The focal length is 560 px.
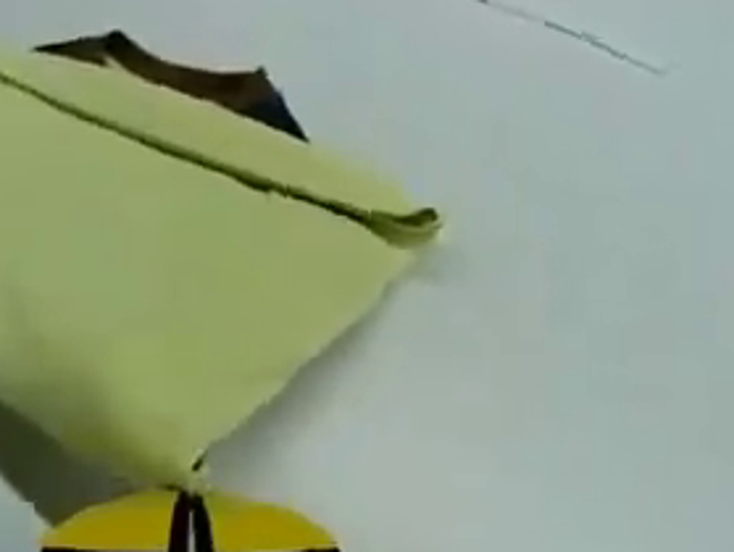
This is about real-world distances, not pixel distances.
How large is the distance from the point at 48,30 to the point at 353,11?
0.793 feet

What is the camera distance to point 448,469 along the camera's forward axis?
17.9cm

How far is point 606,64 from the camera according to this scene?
40.3 cm

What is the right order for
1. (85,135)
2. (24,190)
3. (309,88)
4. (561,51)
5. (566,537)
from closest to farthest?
(566,537), (24,190), (85,135), (309,88), (561,51)

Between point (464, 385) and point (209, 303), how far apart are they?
9.7 cm

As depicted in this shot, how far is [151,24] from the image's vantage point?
36.2 centimetres

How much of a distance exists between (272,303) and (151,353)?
1.86 inches

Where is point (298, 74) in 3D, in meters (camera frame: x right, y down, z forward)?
(-0.038, -0.123, 0.326)

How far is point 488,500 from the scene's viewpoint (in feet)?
0.57

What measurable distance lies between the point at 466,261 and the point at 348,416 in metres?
0.09

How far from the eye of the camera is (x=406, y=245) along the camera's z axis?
227mm

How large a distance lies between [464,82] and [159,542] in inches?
12.84

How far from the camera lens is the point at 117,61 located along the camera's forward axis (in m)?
0.30

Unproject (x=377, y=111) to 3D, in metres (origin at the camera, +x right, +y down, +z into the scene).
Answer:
(0.009, -0.092, 0.308)

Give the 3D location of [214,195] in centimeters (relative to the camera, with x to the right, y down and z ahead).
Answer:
(-6.5, -3.5, 23.1)

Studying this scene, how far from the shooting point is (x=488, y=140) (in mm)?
303

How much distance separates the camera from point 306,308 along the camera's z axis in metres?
0.20

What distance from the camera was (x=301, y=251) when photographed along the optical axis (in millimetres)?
215

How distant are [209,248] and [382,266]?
6.8 centimetres

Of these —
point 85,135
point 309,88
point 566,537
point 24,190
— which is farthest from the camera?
point 309,88

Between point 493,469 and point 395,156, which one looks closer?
point 493,469

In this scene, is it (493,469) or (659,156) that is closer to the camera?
(493,469)

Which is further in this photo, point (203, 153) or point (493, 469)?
point (203, 153)
